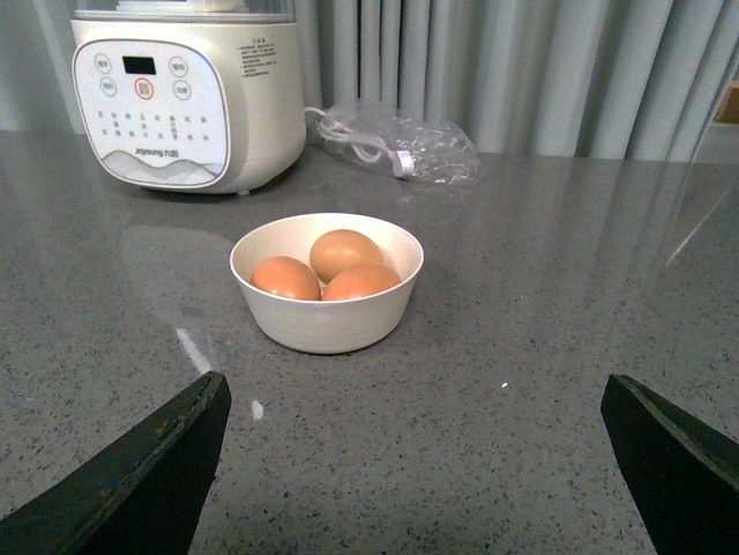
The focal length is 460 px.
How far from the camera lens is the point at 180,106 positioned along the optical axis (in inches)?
16.30

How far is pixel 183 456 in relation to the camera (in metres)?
0.080

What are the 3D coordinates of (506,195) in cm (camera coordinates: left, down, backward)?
(-15.4, -9.9, -51.9)

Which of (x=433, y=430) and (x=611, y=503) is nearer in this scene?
(x=611, y=503)

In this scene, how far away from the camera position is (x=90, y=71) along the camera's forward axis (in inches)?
16.19

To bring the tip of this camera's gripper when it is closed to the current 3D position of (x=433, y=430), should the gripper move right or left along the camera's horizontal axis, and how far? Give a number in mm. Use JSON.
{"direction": "right", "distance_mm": 23}

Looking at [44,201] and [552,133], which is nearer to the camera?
[44,201]

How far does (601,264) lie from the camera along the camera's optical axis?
15.05 inches

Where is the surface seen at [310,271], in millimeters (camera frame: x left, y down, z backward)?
(37, -7, -284)

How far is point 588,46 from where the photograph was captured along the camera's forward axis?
601mm

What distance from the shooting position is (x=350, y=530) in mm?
184

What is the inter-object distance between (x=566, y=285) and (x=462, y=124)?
416 millimetres

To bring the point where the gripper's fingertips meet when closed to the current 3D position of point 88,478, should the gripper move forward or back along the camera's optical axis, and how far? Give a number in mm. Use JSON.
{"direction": "back", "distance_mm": 34}

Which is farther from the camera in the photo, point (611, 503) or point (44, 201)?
point (44, 201)

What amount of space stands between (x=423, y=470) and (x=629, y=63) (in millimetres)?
645

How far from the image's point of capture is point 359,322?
25.3cm

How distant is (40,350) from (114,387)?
2.59 inches

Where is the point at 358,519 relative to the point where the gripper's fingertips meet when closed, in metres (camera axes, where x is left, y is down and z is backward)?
(0.013, 0.075, -0.087)

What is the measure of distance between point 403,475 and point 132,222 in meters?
0.360

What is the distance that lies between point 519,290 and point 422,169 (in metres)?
0.251

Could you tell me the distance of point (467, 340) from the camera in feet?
0.947

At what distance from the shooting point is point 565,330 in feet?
0.987

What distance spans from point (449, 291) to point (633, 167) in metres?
0.451

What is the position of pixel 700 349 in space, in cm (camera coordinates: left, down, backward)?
(-20.8, 4.2, -28.6)

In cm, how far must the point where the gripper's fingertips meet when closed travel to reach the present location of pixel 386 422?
13.9

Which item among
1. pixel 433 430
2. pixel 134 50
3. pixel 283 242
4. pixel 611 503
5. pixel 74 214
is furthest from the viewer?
pixel 74 214

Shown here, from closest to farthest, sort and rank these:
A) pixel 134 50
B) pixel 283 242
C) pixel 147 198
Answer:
pixel 283 242, pixel 134 50, pixel 147 198
